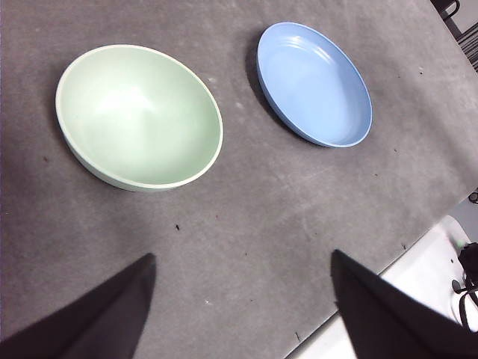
[request] is the gripper right of the plate at (314, 83)
[reply] no
[request] sideways offset the bowl at (138, 115) vs gripper
No need to be exact.
[reply] 105 mm left
[request] What's the approach-axis offset to the bowl at (138, 115) from the fingertips? No need to be exact.
[reply] 229 mm
[request] What is the vertical displacement of the plate at (314, 83) from the gripper axis in the tool frame? No need to be exact.
[reply] 29 mm up
